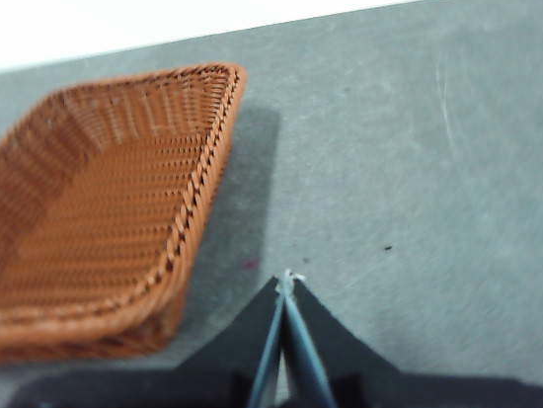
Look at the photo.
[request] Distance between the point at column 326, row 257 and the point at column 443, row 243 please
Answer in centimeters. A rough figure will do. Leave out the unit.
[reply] 7
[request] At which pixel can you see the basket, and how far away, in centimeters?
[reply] column 95, row 221, 34 cm
